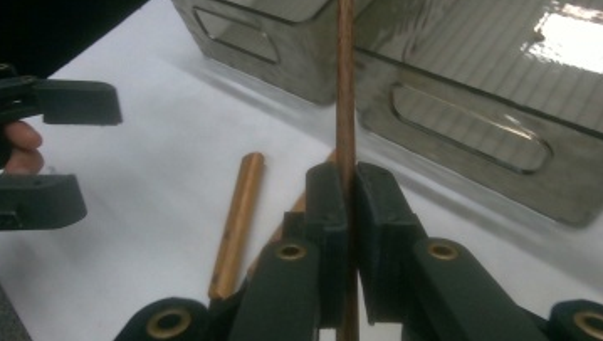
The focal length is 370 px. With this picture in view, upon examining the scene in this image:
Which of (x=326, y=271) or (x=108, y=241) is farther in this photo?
(x=108, y=241)

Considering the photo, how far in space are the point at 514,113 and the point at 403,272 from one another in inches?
4.51

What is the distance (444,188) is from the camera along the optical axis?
0.723 feet

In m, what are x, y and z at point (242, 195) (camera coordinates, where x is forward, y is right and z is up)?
(0.237, -0.038, -0.016)

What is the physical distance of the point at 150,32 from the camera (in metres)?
0.383

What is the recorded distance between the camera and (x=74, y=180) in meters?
0.149

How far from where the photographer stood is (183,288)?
0.744 ft

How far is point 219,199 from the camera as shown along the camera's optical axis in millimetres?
255

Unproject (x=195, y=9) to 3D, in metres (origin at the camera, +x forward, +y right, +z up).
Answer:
(0.275, -0.079, 0.121)

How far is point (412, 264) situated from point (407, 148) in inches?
6.99

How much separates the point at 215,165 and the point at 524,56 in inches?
9.34

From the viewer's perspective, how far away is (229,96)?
306mm

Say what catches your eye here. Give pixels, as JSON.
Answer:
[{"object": "single chopstick", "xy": [345, 66]}]

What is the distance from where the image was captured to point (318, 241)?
0.073 meters

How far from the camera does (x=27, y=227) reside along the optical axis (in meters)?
0.148

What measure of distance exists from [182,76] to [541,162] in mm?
288

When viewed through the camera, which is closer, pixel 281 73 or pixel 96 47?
pixel 281 73

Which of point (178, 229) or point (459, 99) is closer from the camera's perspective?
point (459, 99)
